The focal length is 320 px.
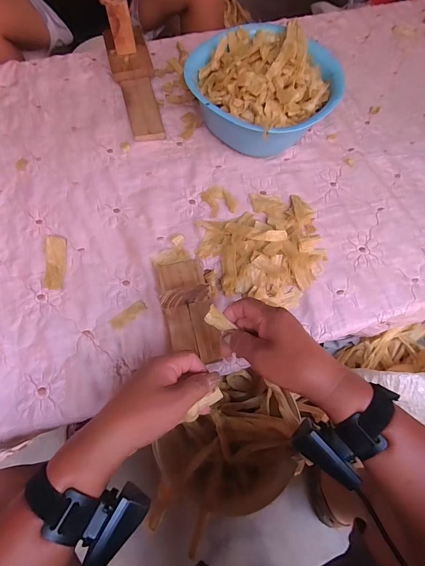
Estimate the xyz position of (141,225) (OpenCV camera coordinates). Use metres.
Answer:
(-0.121, -0.098, 0.553)

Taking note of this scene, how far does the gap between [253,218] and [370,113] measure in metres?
0.382

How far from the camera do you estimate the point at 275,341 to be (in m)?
0.323

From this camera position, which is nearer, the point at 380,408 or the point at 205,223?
the point at 380,408

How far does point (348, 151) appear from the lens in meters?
0.639

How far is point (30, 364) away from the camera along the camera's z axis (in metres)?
0.461

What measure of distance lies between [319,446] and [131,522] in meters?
0.191

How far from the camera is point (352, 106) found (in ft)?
2.260

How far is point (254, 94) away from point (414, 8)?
662mm

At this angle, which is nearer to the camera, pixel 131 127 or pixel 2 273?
pixel 2 273

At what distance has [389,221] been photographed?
57.8 cm

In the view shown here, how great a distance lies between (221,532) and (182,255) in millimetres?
615

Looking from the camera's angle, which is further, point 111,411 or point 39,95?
point 39,95

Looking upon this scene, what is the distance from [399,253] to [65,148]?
642 mm

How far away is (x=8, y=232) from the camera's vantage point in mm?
541

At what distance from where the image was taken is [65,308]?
1.624 ft

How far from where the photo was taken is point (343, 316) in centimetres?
50.8

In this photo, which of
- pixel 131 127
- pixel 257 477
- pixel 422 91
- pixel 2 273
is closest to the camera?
pixel 2 273

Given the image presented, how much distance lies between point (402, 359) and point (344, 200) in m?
0.475

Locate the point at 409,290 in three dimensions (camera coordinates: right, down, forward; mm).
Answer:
(320, 12, 525)

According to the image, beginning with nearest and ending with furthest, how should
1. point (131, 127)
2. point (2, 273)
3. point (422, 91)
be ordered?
point (2, 273), point (131, 127), point (422, 91)

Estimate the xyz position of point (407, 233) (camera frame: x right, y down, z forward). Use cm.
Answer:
(34.4, -8.7, 57.1)

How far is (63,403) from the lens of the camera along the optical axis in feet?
1.443
